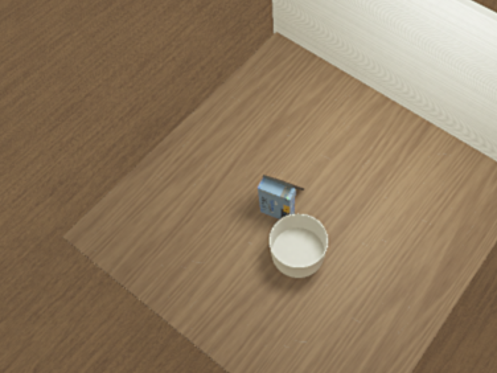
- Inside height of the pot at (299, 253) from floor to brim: 7.2 cm
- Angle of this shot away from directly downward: 30°
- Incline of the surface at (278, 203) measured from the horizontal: 89°
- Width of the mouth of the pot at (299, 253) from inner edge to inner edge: 13.3 cm
